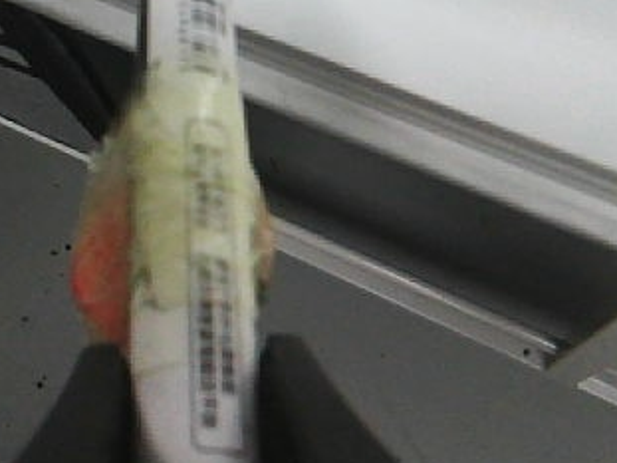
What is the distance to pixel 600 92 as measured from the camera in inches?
8.96

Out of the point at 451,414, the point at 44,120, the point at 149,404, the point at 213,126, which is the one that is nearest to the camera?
the point at 149,404

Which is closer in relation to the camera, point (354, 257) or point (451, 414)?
point (354, 257)

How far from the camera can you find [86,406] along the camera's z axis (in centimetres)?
9.6

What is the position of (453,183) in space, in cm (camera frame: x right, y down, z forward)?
(3.7, -1.3, 25.7)

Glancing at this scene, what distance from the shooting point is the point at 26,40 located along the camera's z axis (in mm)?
462

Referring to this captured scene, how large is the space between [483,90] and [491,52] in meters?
0.012

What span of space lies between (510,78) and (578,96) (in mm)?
15

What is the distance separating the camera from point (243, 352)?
0.107m

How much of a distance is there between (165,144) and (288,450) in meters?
0.045

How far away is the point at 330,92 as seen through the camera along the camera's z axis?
258 mm

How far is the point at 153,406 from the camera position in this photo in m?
0.101

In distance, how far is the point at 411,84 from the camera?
0.816 feet

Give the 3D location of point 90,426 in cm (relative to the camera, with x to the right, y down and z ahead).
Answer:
(-2.1, 1.8, 9.2)

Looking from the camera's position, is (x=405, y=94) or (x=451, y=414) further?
(x=451, y=414)

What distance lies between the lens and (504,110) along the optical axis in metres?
0.242

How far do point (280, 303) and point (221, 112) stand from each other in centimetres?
97.7

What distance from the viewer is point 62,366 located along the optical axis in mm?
1098

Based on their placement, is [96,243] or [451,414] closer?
[96,243]

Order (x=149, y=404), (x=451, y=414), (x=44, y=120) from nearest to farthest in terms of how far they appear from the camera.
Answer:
(x=149, y=404)
(x=44, y=120)
(x=451, y=414)

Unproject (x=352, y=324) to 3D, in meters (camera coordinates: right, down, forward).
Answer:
(0.047, 0.101, 1.088)

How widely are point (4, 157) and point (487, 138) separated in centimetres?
100.8

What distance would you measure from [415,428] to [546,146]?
84.4cm
